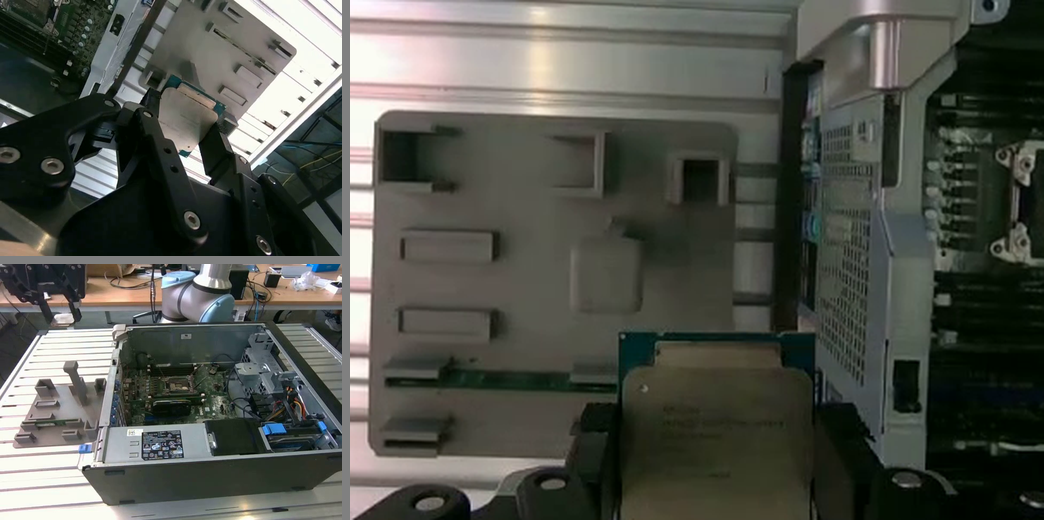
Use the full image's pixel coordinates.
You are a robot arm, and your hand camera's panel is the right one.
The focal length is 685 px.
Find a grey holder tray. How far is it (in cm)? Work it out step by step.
Pixel: (525, 314)
Edges: (371, 282), (733, 290)
Apparent size = √((733 - 371)² + (290 - 282)²) = 362 px
Actual size ≈ 21.8 cm
Depth = focal length · actual size / apparent size = 685 · 21.8 / 362 = 41.3 cm
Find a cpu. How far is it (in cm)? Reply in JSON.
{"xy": [719, 447], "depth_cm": 15.1}
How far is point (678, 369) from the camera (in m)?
0.152
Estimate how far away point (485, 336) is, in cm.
39.8
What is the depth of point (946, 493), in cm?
10.9
